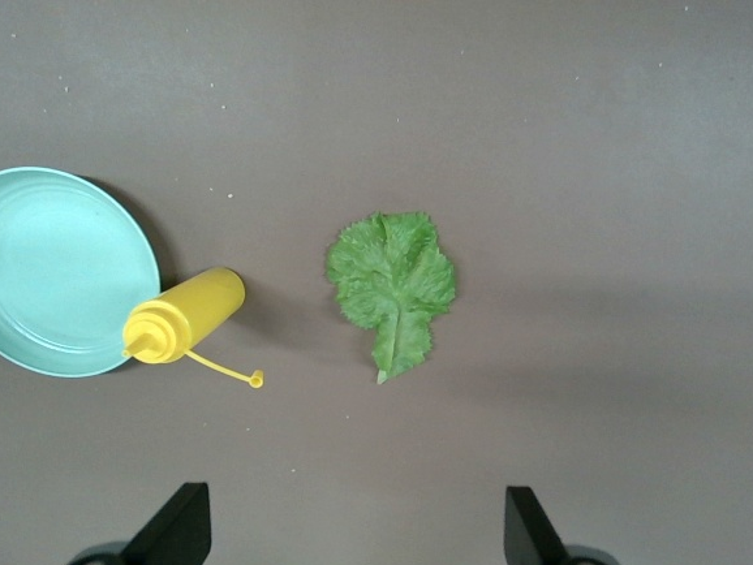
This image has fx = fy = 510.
**An arm moving in from the image's left side grabs the first object it reaches horizontally. Which is it, the yellow squeeze bottle at (164, 326) or the crinkly green lettuce leaf?**
The yellow squeeze bottle.

**If you number the objects in this photo along a horizontal line so that the yellow squeeze bottle at (164, 326) gets a larger number than the crinkly green lettuce leaf, do you start counting from the right or left?**
Right.

